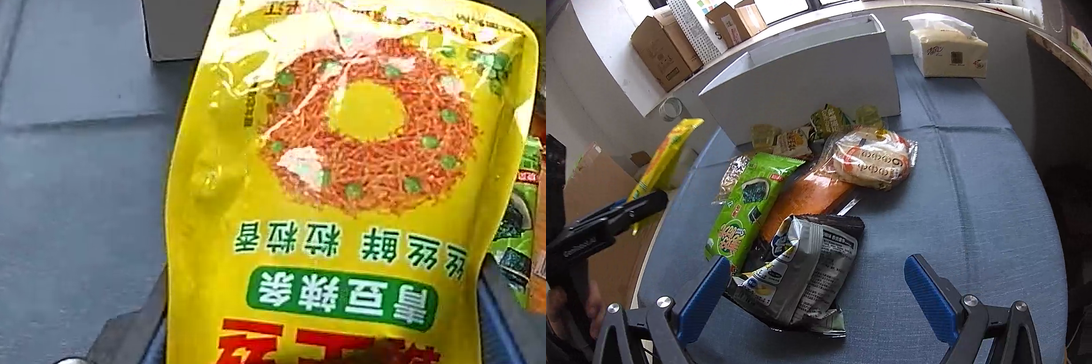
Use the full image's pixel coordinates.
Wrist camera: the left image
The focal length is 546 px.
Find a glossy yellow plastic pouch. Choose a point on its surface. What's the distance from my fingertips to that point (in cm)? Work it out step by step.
Where the fingertips would meet: pixel (333, 266), depth ≈ 13.1 cm
Glossy yellow plastic pouch: pixel (344, 211), depth ≈ 9.9 cm
Ahead = object depth - fingertip depth = 9.9 - 13.1 = -3.2 cm
Right of the fingertips ≈ 0.2 cm
Down from the fingertips ≈ -1.9 cm
Total distance = √(ahead² + right² + down²) = √((-3.2)² + 0.2² + (-1.9)²) = 3.7 cm
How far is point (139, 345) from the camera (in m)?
0.083
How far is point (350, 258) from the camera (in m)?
0.096
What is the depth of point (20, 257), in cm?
20.8
